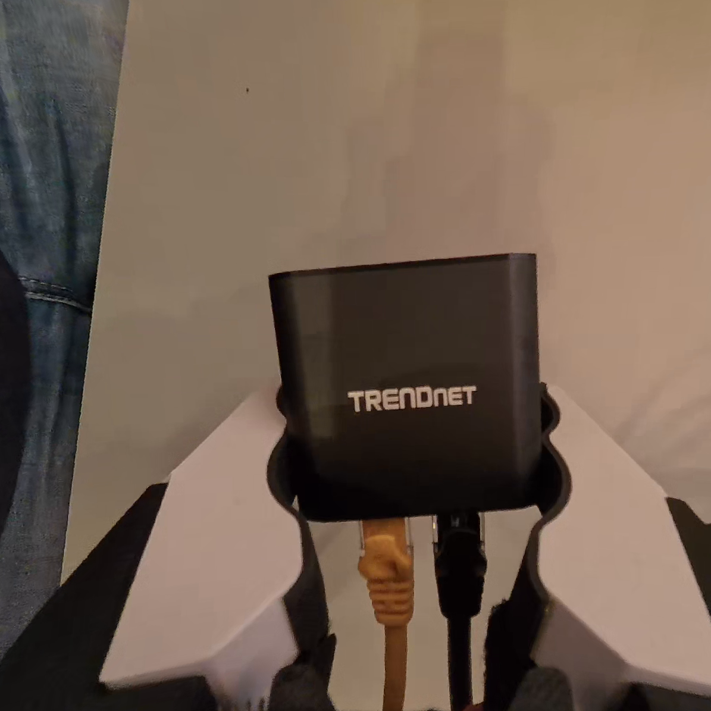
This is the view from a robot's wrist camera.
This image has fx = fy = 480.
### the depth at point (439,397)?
approximately 9.1 centimeters

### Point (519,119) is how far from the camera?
approximately 27.7 centimeters

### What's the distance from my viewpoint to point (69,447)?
approximately 28.6 centimeters

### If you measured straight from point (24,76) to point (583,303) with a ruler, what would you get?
approximately 32.9 centimeters

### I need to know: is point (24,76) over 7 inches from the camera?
yes

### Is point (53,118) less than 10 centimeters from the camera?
no

